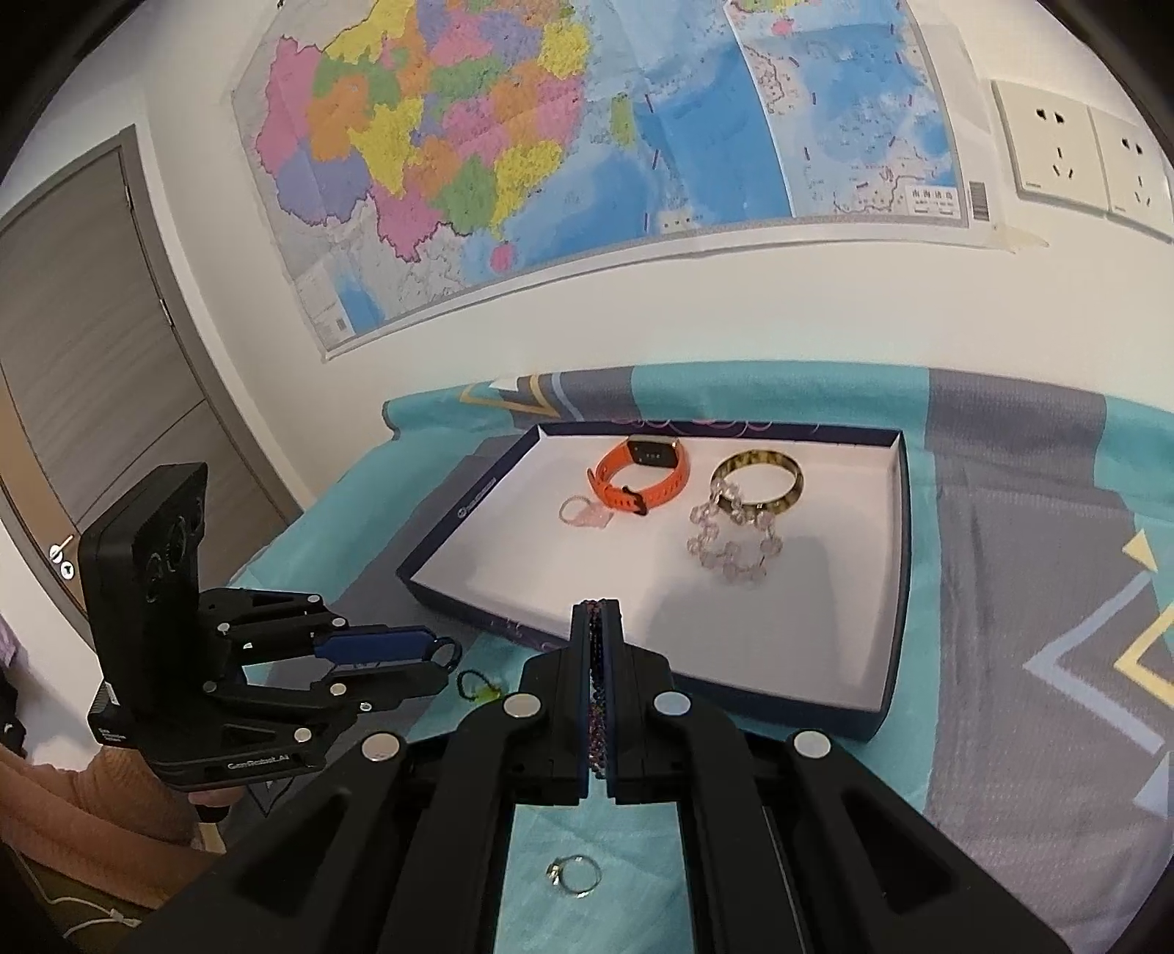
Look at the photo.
Question: In a frame centered on the map with image x pointing right, is the x coordinate of the orange watch negative or positive?
1) negative
2) positive
Answer: 2

Question: A tray lid slides in from the camera's right side. Which is hidden first: the map or the orange watch?
1) the map
2) the orange watch
Answer: 2

Question: With y measured downward from the top of the image, whose center has the higher y number, the orange watch or the map?
1) the map
2) the orange watch
Answer: 2

